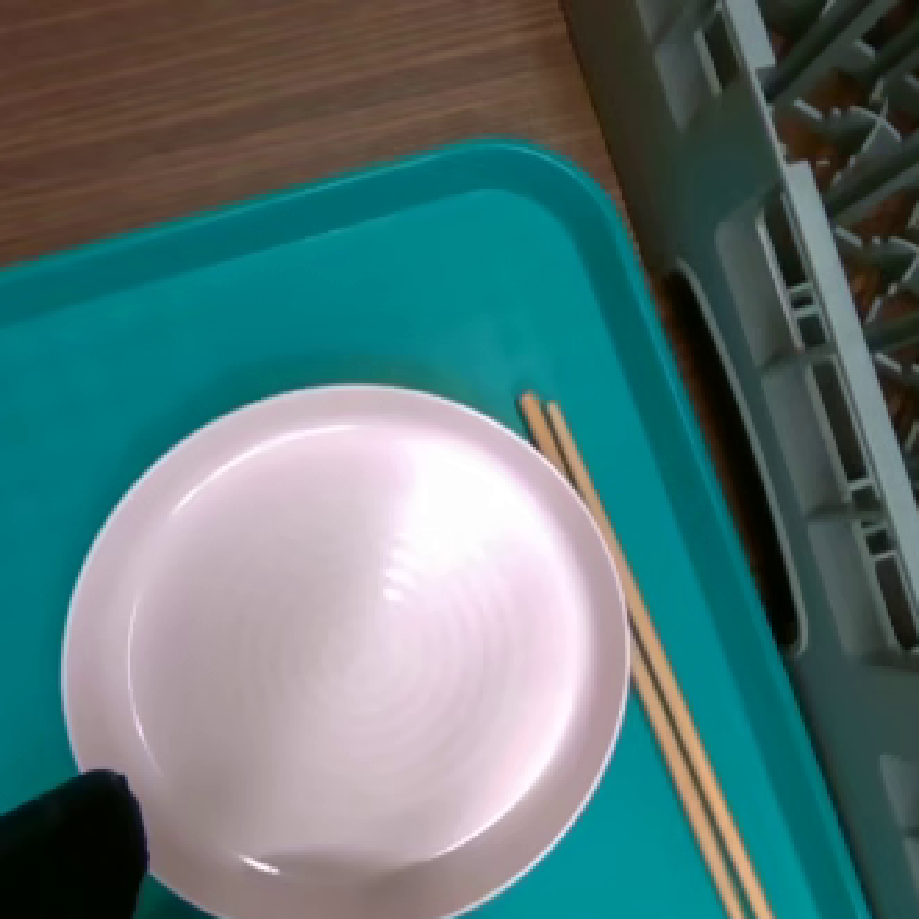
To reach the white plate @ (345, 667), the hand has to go left.
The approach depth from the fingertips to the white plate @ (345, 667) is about 19.0 centimetres.
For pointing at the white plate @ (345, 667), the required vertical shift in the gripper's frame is down.
